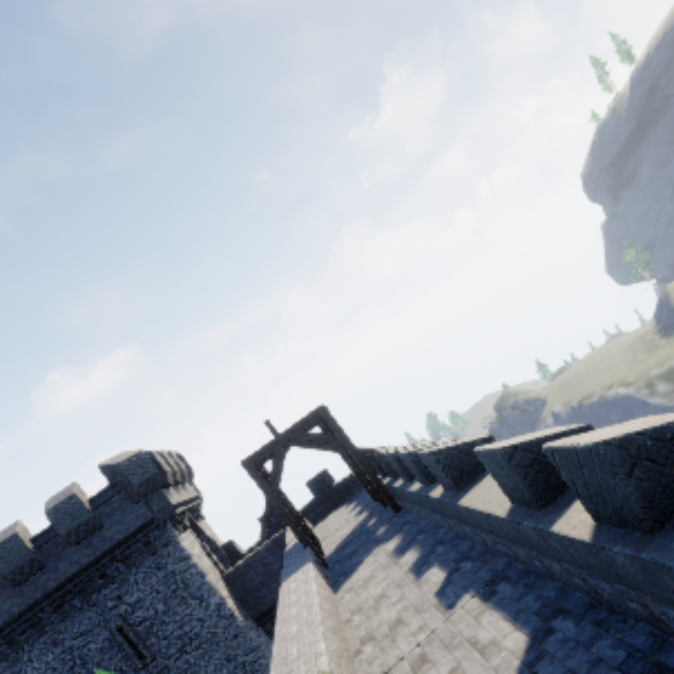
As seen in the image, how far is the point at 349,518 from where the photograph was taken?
102 ft

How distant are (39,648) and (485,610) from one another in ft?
88.9

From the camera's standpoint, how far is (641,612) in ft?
21.5

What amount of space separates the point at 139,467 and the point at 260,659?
9.78 meters

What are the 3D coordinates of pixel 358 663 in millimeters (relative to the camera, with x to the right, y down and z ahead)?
(450, 5618, 12217)

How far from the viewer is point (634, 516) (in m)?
5.93

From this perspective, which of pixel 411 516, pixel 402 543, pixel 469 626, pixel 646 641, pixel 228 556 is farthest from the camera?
pixel 228 556

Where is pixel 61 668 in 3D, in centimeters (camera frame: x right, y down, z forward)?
(-1071, 1362, 3177)

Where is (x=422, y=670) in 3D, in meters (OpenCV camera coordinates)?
(1.25, 4.71, 9.85)

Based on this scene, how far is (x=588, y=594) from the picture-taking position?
808 cm

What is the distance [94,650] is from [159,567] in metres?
3.92

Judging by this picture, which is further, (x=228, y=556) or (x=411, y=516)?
(x=228, y=556)

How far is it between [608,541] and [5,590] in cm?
3075

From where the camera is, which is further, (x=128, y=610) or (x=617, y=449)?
(x=128, y=610)

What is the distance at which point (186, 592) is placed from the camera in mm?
32417

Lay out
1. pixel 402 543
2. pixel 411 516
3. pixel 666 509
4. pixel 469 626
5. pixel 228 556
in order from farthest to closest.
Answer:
1. pixel 228 556
2. pixel 411 516
3. pixel 402 543
4. pixel 469 626
5. pixel 666 509

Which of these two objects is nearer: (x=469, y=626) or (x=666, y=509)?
(x=666, y=509)

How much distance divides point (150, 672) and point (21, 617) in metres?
5.52

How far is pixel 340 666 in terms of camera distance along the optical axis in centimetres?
1055

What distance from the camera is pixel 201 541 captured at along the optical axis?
1532 inches

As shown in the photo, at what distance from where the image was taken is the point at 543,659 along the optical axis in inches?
299

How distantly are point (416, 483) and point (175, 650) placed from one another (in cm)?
1853

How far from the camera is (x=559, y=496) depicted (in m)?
8.75
